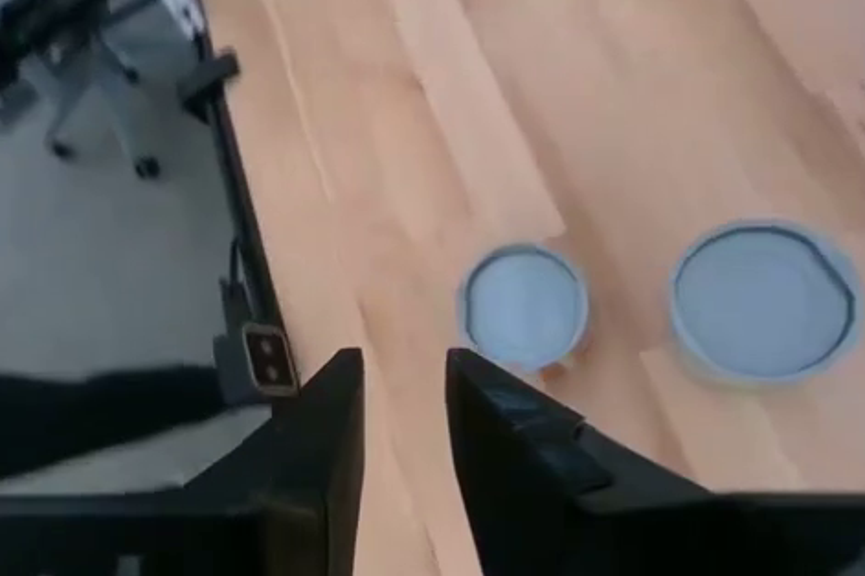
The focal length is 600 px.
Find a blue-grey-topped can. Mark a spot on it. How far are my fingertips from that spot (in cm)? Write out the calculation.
Where the fingertips would meet: pixel (415, 371), depth: about 10.9 cm
Blue-grey-topped can: pixel (766, 290), depth: about 23.3 cm
Ahead = object depth - fingertip depth = 23.3 - 10.9 = 12.4 cm
Right of the fingertips: about 15.1 cm
Down from the fingertips: about -1.0 cm
Straight-line distance = sqrt(ahead^2 + right^2 + down^2) = sqrt(12.4^2 + 15.1^2 + (-1.0)^2) = 19.6 cm
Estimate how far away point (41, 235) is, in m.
1.858
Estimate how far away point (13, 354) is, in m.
1.783
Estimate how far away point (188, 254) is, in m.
1.574
